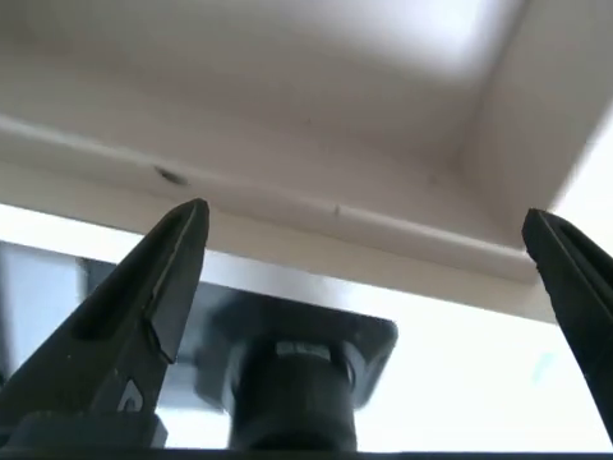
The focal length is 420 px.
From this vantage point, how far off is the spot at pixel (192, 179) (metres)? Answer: 0.206 metres
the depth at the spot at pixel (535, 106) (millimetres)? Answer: 234 millimetres
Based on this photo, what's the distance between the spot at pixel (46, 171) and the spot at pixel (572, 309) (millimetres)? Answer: 210 millimetres
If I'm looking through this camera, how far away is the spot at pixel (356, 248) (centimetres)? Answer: 21.0 centimetres
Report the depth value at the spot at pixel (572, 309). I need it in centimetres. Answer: 9.6 centimetres
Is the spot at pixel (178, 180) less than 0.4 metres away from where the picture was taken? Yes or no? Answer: yes
